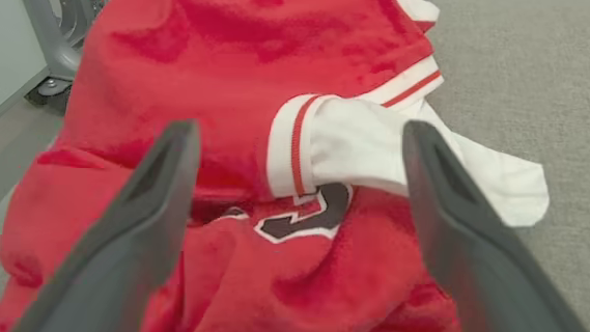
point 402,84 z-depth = 262 millimeters
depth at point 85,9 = 782 millimeters
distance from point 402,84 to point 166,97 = 121 millimeters
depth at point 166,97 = 217 millimeters
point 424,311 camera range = 183 millimeters
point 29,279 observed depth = 191 millimeters
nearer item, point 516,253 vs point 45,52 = point 516,253
